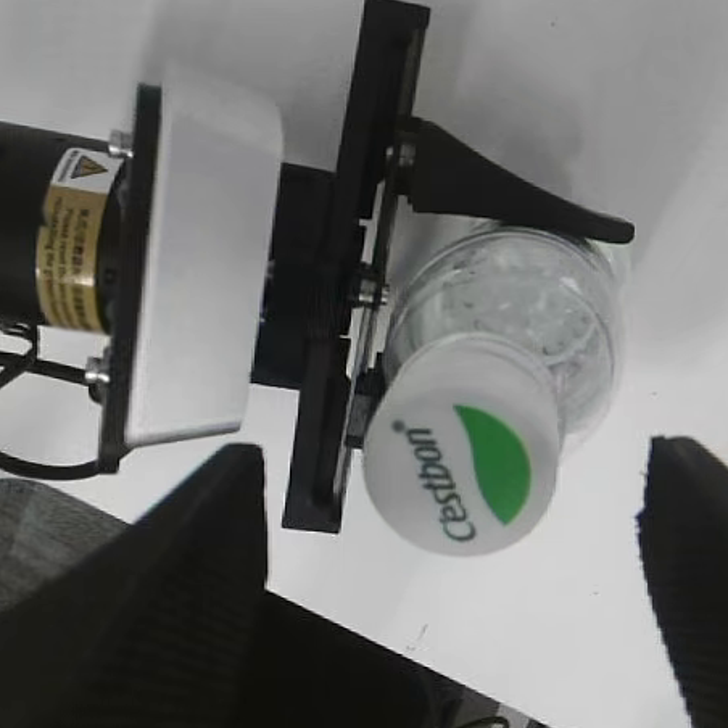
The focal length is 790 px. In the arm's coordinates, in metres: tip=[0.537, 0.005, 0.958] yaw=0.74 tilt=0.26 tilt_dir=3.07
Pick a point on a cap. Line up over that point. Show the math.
Cap: pixel (464, 463)
Where the gripper would land: (463, 483)
Offset right in the picture ≈ 0.001 m
Offset up in the picture ≈ 0.004 m
Picture right, in the arm's axes = (cos(yaw), sin(yaw)) = (cos(0.74), sin(0.74)) = (0.738, 0.674)
Picture up, in the arm's axes = (-sin(yaw), cos(yaw)) = (-0.674, 0.738)
Move = offset right * picture right + offset up * picture up = 0.001 * (0.738, 0.674) + 0.004 * (-0.674, 0.738) = (-0.002, 0.004) m
Target = tip + move = (0.537, 0.005) + (-0.002, 0.004) = (0.535, 0.009) m
Length of the move = sqrt((-0.002)^2 + 0.004^2) = 0.004 m
Lined up before the move (within 0.02 m)? 0.004 < 0.02, so yes
